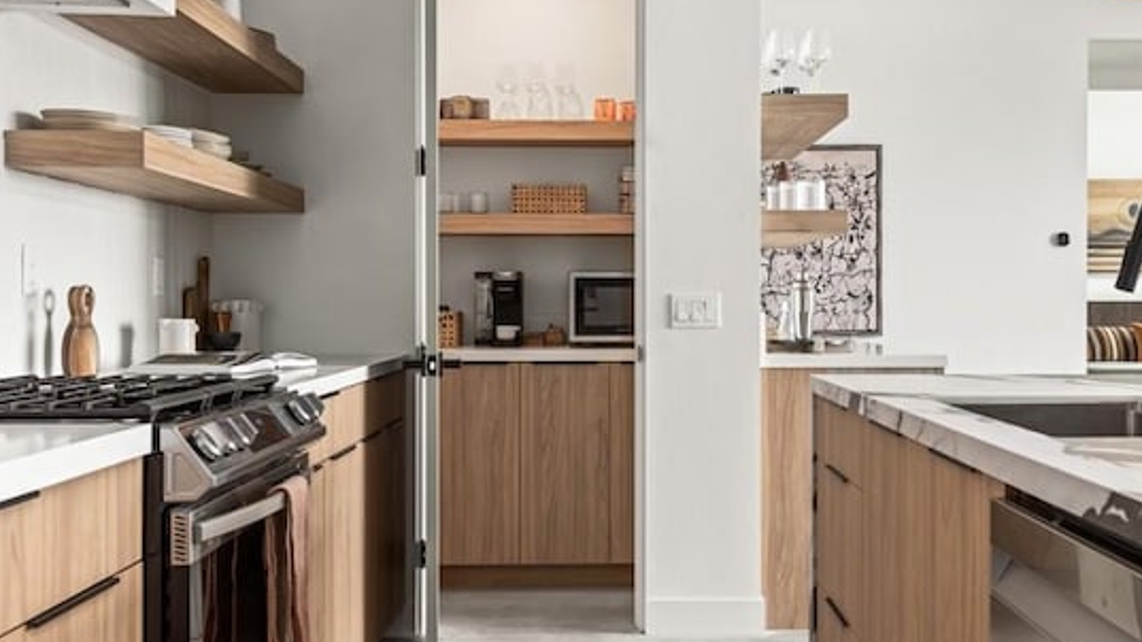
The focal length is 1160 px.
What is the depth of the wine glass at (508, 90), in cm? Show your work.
Edges: (503, 62), (507, 120)
Actual size ≈ 25.0 cm
Apparent size = √((507 − 503)² + (120 − 62)²) = 58 px
Distance from the camera = focal length × actual size ÷ apparent size = 1160 × 25.0 ÷ 58 = 500.0 cm
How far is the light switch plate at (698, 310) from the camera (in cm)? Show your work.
Edges: (667, 310), (722, 310)
Actual size ≈ 18.2 cm
Apparent size = 722 − 667 = 55 px
Distance from the camera = focal length × actual size ÷ apparent size = 1160 × 18.2 ÷ 55 = 383.9 cm
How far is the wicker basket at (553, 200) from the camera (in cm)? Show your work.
Edges: (509, 198), (588, 198)
Actual size ≈ 33.2 cm
Apparent size = 588 − 509 = 79 px
Distance from the camera = focal length × actual size ÷ apparent size = 1160 × 33.2 ÷ 79 = 487.5 cm
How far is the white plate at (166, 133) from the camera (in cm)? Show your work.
Edges: (145, 126), (192, 140)
Actual size ≈ 12.1 cm
Apparent size = √((192 − 145)² + (140 − 126)²) = 49 px
Distance from the camera = focal length × actual size ÷ apparent size = 1160 × 12.1 ÷ 49 = 286.4 cm
